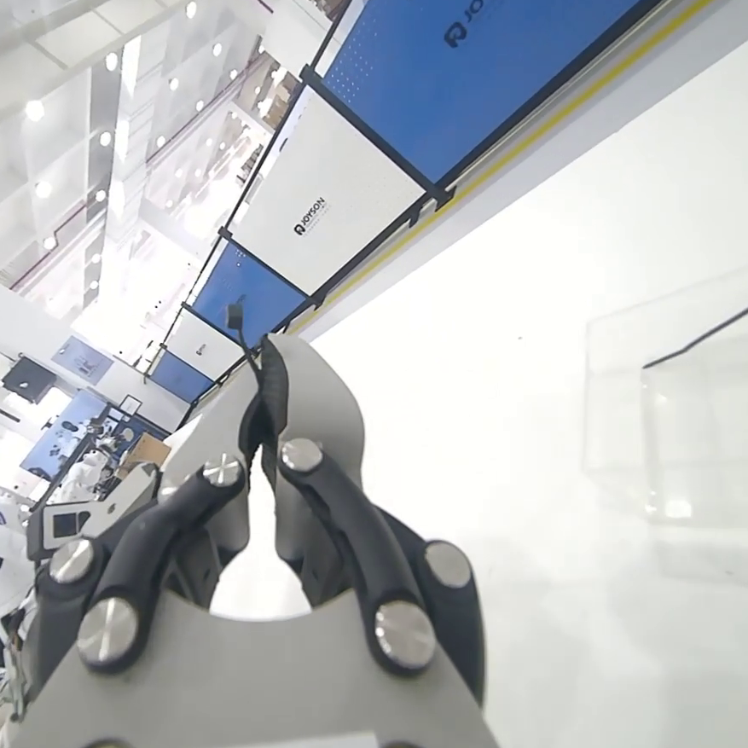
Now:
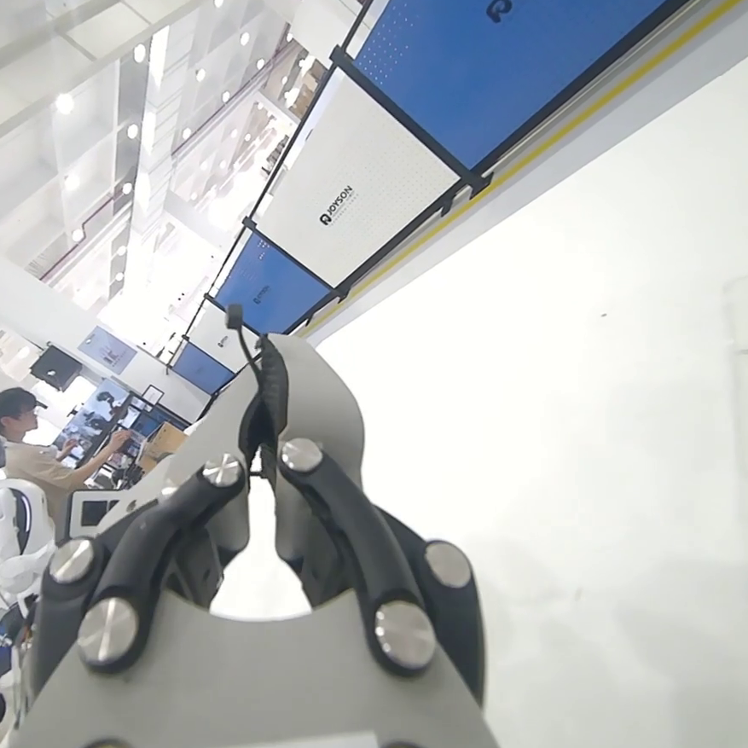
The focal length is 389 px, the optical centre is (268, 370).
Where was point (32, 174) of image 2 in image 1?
[1, 181]
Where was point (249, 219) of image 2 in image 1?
[225, 229]
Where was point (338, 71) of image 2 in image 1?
[308, 88]
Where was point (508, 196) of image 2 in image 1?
[471, 209]
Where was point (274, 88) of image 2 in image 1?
[247, 98]
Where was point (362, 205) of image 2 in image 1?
[335, 217]
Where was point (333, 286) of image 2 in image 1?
[308, 294]
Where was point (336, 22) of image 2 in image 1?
[307, 36]
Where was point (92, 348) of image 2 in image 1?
[66, 358]
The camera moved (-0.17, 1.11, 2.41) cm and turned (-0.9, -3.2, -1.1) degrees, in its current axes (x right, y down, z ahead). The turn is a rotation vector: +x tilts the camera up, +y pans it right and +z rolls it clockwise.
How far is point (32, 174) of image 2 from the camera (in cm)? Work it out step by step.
In image 1: (1, 181)
Lens distortion: too large to triangulate
Depth ≈ 484.1 cm
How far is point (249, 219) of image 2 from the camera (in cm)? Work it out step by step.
In image 1: (225, 229)
Lens distortion: small
Without the rotation = (225, 229) rotated by (0.9, 3.2, 1.1) degrees = (249, 222)
Shift in y = 222 - 219 = 3 px, too small to triangulate
Depth ≈ 322.7 cm
